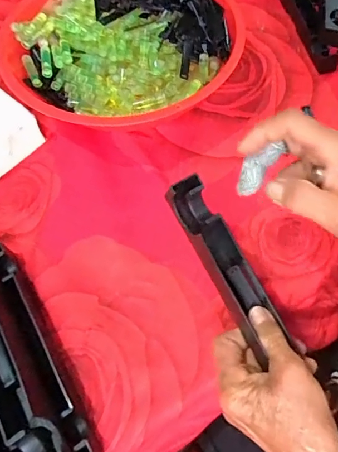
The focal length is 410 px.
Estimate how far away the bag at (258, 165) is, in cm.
30.3
